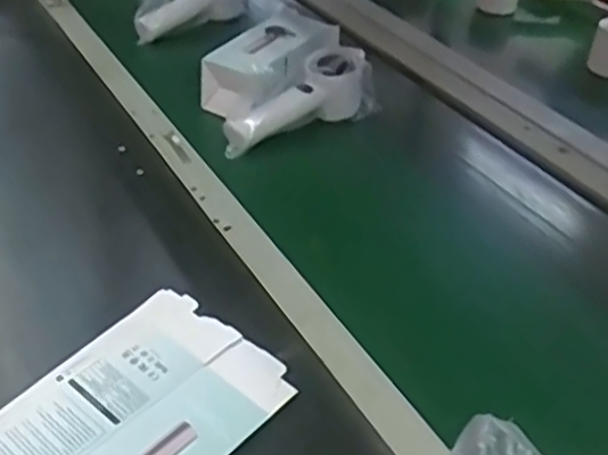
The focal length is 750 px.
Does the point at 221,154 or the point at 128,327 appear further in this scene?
the point at 221,154

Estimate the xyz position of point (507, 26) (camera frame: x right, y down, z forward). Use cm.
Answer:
(28.3, -28.1, 107.7)

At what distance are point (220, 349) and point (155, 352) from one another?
1.71 inches

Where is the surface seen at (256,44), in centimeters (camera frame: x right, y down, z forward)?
(-4.9, -18.7, 76.8)

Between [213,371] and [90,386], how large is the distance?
7.9 centimetres

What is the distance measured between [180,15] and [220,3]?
55 mm

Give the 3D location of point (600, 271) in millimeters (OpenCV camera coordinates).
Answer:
(255, 38, 670)

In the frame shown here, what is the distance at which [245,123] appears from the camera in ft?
2.327

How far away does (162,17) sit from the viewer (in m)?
0.888

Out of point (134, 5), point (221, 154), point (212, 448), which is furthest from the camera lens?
point (134, 5)

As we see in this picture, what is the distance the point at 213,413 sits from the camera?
1.521 feet

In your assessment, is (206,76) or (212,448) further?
(206,76)

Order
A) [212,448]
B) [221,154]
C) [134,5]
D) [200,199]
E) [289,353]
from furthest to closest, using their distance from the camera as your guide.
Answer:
[134,5], [221,154], [200,199], [289,353], [212,448]

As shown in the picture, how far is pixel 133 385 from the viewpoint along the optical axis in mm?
476

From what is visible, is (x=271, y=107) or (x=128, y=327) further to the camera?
(x=271, y=107)

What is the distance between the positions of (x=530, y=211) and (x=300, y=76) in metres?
0.255

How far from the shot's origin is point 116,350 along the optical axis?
1.626 feet

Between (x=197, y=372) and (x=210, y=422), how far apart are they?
0.041 metres

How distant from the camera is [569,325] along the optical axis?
2.219ft

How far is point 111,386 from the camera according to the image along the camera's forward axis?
0.474 m

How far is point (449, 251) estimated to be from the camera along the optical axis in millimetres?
694

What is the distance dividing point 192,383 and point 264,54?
0.394m

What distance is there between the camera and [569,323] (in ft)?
2.217
